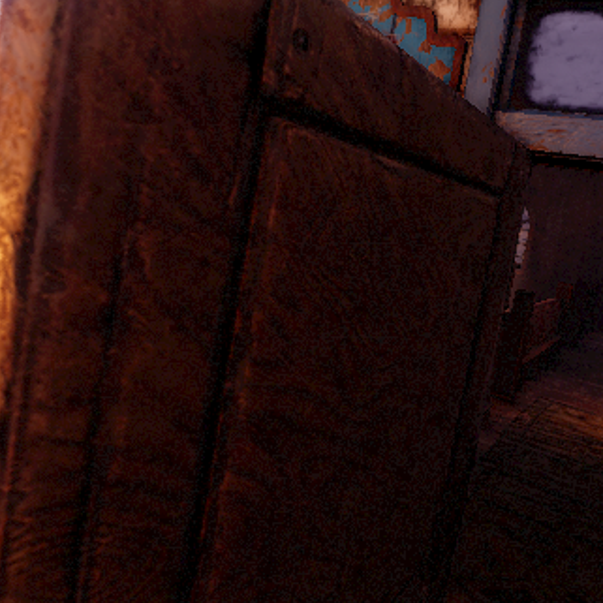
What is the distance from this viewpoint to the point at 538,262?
14.9m

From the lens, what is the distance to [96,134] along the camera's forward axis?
20.6 inches

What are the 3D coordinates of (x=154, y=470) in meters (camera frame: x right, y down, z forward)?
(-0.16, 0.18, 0.69)

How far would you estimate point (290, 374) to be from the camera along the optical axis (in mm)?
881

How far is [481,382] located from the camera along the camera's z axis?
186 centimetres

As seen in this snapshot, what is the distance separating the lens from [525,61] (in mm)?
1902

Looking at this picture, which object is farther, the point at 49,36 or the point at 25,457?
the point at 25,457

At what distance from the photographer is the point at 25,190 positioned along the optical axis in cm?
51

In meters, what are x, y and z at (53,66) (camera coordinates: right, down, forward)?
(-0.19, -0.19, 0.48)

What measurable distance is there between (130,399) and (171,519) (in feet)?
0.61

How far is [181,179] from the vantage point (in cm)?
61

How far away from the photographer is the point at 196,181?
632 mm

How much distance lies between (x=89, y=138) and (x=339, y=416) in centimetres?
67

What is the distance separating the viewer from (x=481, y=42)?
1.76 metres

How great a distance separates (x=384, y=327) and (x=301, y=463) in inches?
11.7

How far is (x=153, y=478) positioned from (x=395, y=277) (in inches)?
23.3

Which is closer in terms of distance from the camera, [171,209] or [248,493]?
[171,209]

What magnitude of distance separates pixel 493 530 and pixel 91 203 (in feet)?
13.0

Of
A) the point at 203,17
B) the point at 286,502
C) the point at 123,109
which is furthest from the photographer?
the point at 286,502

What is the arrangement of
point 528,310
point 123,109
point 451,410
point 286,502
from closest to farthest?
point 123,109 → point 286,502 → point 451,410 → point 528,310

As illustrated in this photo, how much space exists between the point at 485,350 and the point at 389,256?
2.87ft

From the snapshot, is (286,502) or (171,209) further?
(286,502)

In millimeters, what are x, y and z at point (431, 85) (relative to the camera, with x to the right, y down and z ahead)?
(239, -397, 1058)
